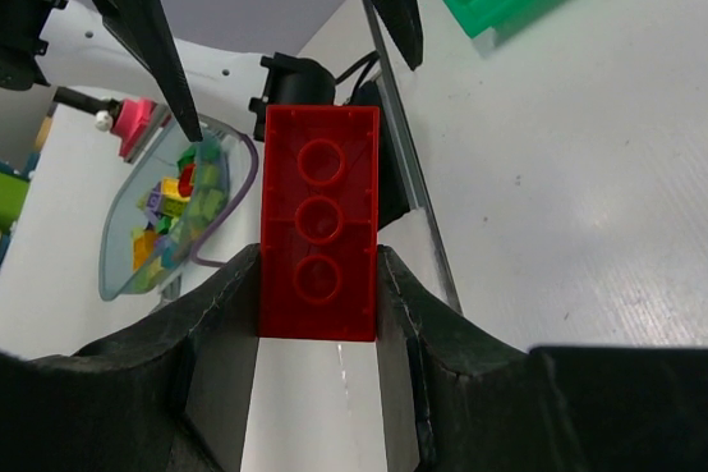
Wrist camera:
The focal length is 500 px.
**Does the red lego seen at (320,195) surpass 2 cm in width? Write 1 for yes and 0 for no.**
1

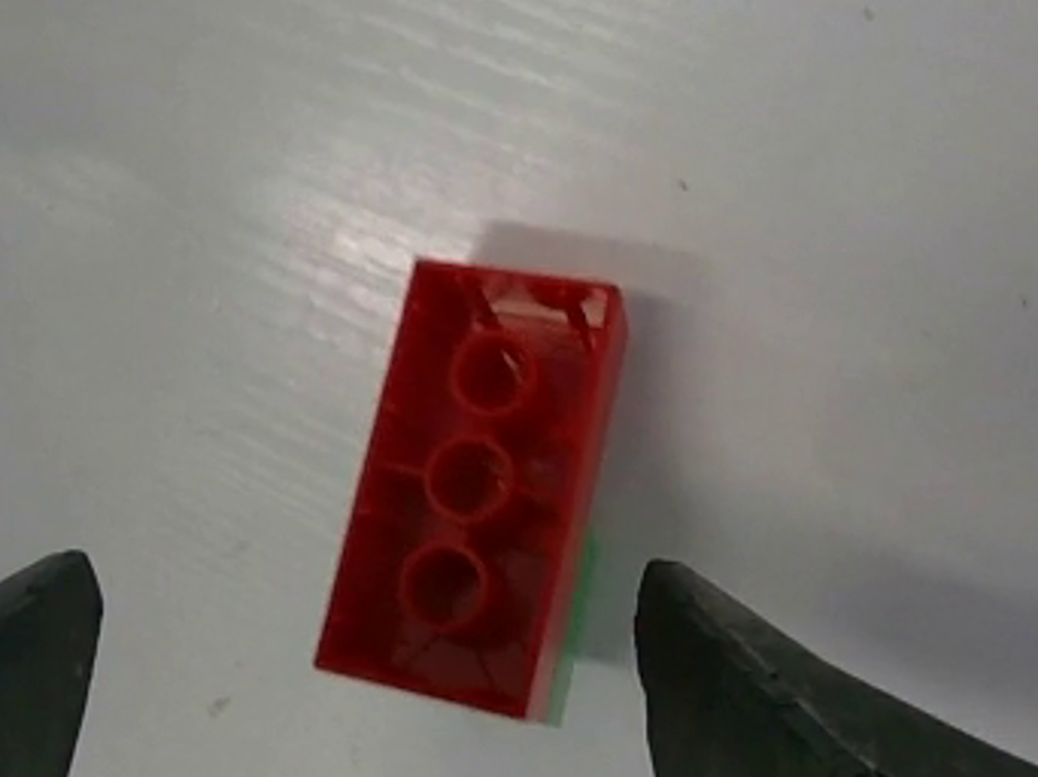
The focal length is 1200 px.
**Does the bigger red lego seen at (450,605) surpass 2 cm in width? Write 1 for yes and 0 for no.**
1

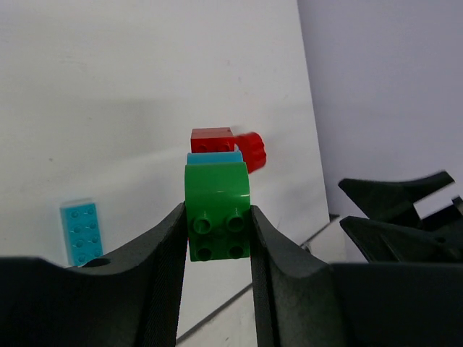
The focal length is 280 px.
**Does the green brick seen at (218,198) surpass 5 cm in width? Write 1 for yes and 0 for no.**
0

